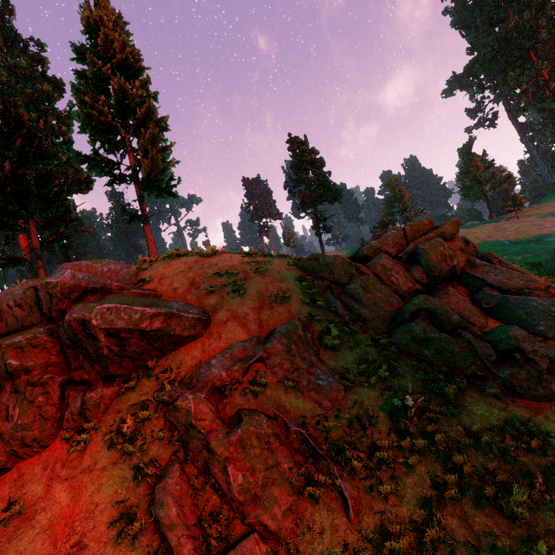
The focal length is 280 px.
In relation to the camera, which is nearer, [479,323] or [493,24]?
[479,323]

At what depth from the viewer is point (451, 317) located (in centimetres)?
862

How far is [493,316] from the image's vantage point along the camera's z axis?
11.0 meters

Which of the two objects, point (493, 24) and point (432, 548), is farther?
point (493, 24)

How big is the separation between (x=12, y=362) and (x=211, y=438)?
4.74 m

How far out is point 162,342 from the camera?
7090 millimetres

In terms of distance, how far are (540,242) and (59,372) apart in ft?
152

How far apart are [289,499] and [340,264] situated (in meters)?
7.86

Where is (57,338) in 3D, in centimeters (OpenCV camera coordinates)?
(-535, 149, 675)

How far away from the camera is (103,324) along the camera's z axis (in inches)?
245

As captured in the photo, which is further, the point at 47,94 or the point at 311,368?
the point at 47,94

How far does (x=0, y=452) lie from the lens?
233 inches

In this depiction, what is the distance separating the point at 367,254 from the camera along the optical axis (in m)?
12.1

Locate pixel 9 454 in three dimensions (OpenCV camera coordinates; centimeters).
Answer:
(-575, 381, 596)

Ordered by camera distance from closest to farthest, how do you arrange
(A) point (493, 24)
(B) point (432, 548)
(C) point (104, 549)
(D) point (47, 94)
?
(B) point (432, 548) → (C) point (104, 549) → (D) point (47, 94) → (A) point (493, 24)

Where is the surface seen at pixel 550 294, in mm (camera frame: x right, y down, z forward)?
(10657, 661, 10844)

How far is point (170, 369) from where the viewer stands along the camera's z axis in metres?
6.98

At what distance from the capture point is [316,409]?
6594 mm

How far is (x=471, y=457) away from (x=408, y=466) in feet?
4.77

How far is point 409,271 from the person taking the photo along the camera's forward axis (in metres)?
11.6

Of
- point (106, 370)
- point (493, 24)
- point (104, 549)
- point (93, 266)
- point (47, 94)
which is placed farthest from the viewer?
point (493, 24)

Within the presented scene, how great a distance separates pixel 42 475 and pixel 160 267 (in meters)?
6.62

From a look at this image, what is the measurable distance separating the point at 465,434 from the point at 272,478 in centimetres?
446
